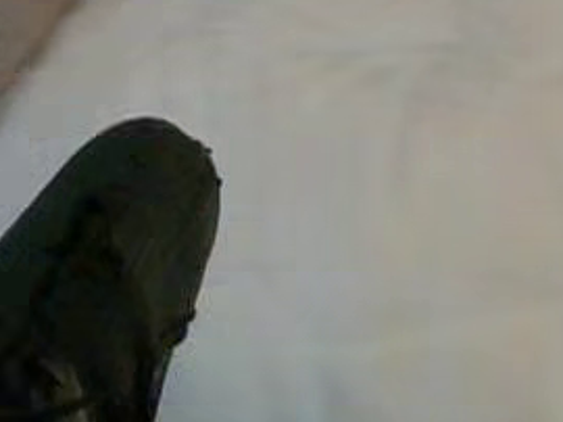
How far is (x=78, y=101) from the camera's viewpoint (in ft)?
1.222

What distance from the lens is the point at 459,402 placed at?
28.7cm

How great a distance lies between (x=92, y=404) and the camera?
74 mm

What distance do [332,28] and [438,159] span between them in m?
0.088

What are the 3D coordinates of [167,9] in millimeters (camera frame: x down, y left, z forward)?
(-94, 53, 400)

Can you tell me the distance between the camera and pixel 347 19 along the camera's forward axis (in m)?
0.380

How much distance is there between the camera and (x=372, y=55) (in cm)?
36.4

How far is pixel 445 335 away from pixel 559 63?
13.7 centimetres

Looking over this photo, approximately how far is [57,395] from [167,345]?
0.86 inches

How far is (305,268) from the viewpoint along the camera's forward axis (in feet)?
1.033

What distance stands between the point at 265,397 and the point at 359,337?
0.039 metres

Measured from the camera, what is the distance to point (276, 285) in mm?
315

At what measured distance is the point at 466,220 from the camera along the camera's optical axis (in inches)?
12.29

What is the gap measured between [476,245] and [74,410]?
0.821ft

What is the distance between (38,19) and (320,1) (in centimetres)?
12.3

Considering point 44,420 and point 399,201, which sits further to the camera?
point 399,201

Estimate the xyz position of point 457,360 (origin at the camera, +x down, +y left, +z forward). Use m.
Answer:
(0.051, -0.060, 0.291)

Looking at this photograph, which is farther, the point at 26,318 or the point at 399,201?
the point at 399,201

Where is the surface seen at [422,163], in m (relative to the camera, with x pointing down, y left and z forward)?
(-0.018, -0.054, 0.328)

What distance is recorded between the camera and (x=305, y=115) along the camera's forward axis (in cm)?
34.8
